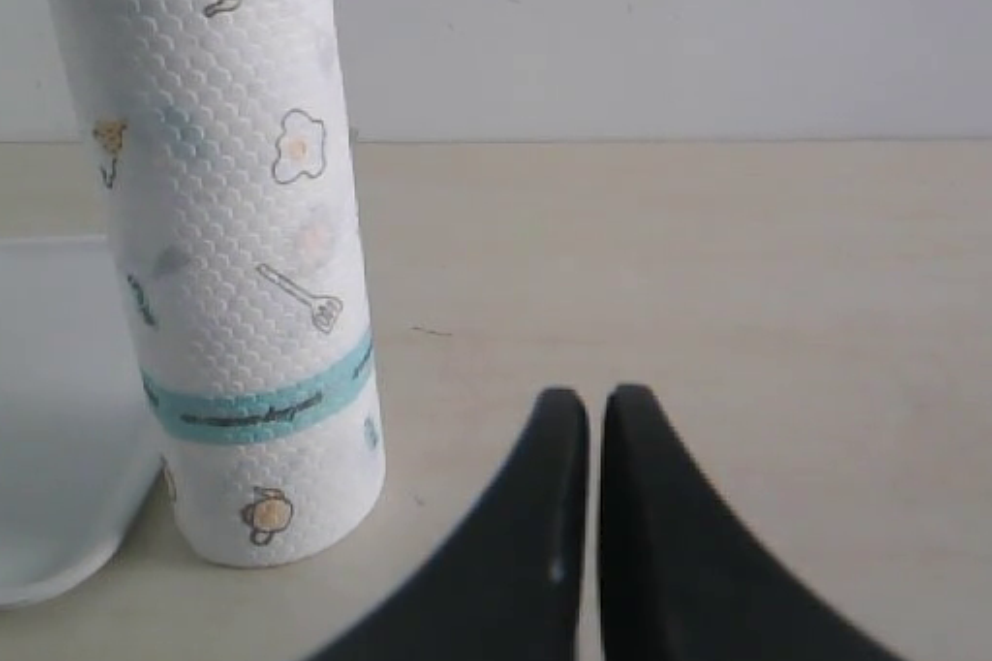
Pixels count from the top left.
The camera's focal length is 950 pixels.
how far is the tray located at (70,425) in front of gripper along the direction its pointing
0.275 metres.

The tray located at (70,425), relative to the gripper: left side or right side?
Left.

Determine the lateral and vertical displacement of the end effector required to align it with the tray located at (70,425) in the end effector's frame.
0.238 metres to the left / 0.177 metres down.

